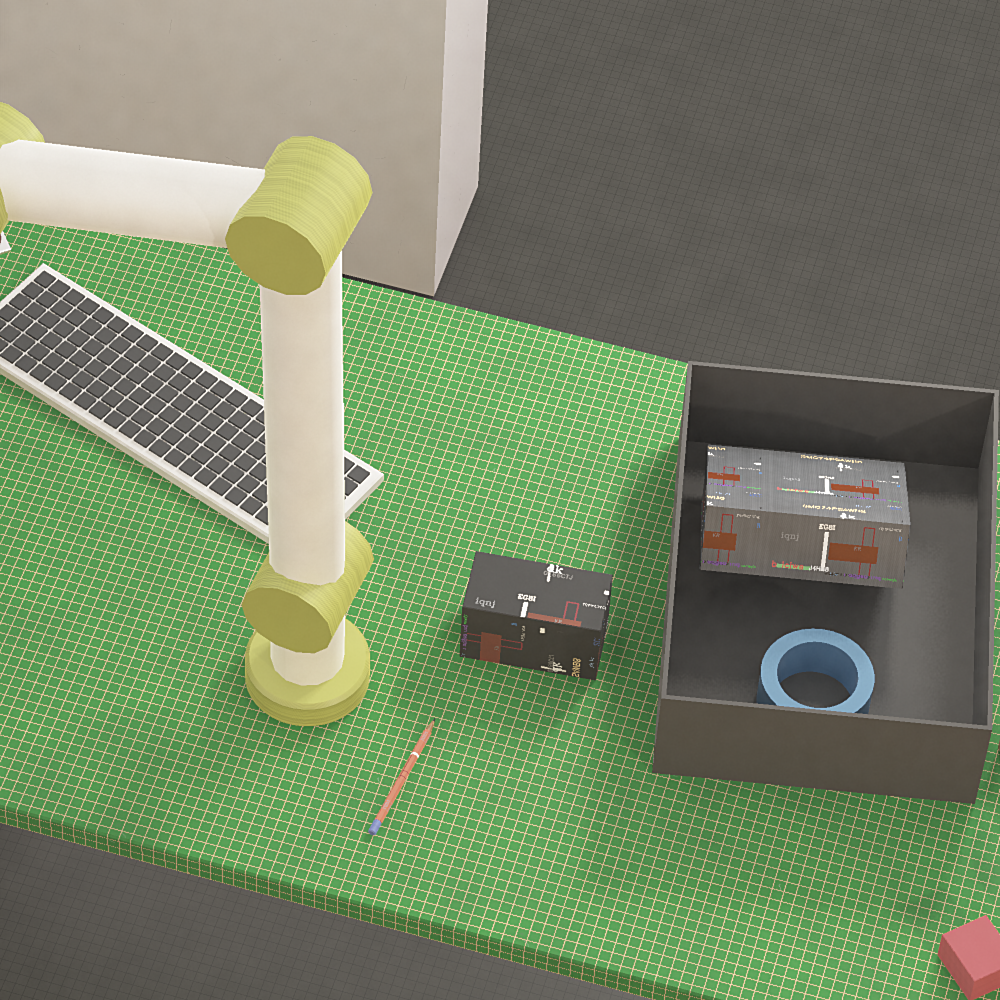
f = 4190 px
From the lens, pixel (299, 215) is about 337 centimeters away.
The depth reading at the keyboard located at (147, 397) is 411 centimeters.
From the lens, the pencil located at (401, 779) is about 386 centimeters away.
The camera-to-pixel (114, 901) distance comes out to 481 centimeters.
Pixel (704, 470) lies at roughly 410 centimeters from the camera.
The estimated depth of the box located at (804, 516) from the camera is 390 centimeters.
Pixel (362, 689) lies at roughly 390 centimeters from the camera.
